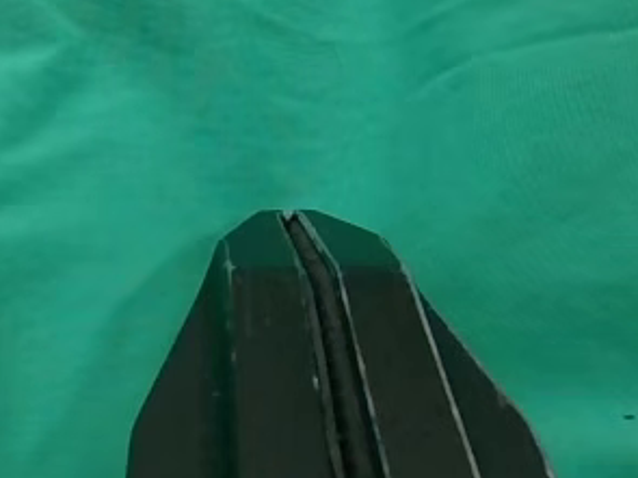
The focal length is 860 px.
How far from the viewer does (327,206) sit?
0.103 metres

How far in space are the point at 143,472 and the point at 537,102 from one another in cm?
6.7

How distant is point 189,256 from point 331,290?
2.8cm

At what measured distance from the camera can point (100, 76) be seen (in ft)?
0.335

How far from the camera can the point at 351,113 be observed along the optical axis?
11.0cm

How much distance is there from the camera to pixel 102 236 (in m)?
0.094

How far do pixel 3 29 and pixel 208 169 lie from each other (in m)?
0.032

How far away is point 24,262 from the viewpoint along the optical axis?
8.8 cm

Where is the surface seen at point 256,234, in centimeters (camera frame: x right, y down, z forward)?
(-0.6, 0.0, 8.2)

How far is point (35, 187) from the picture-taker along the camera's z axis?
0.305ft

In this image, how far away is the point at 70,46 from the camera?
0.336ft

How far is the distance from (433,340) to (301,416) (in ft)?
0.045

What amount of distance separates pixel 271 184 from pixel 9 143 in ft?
0.103

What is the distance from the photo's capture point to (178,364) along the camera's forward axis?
0.237 feet

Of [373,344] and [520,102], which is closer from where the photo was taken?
[373,344]

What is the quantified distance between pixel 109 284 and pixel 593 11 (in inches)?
2.77

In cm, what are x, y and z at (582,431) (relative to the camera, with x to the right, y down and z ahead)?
(2.6, 1.9, 9.1)

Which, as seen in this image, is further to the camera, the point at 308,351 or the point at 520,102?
the point at 520,102

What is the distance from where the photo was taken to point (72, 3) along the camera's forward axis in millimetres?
104

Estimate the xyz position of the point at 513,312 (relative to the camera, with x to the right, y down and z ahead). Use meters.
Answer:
(0.020, 0.008, 0.096)
